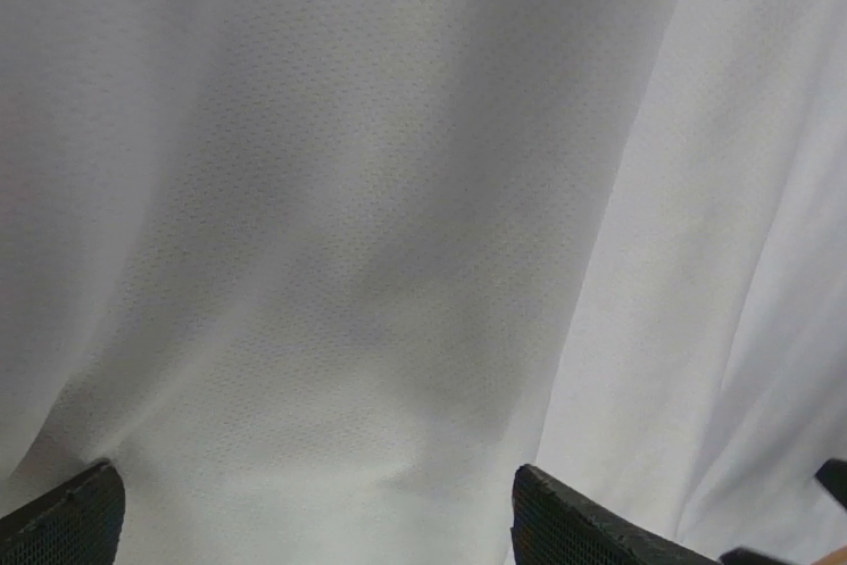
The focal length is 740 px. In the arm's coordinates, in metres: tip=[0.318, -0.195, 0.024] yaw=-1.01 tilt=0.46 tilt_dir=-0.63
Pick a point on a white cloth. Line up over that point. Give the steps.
White cloth: pixel (329, 240)
Where the gripper would land: (293, 448)
Error right in the picture ≈ 0.008 m
Error up in the picture ≈ 0.045 m
Picture right, in the arm's axes = (cos(yaw), sin(yaw)) = (cos(-1.01), sin(-1.01)) = (0.532, -0.847)
Picture up, in the arm's axes = (-sin(yaw), cos(yaw)) = (0.847, 0.532)
Move = error right × picture right + error up × picture up = 0.008 × (0.532, -0.847) + 0.045 × (0.847, 0.532) = (0.042, 0.017) m
Goal = tip + move = (0.318, -0.195) + (0.042, 0.017) = (0.360, -0.178) m
Length of the move = √(0.042² + 0.017²) = 0.045 m
Lined up before moving (within 0.02 m)? 0.045 ≥ 0.02, so no
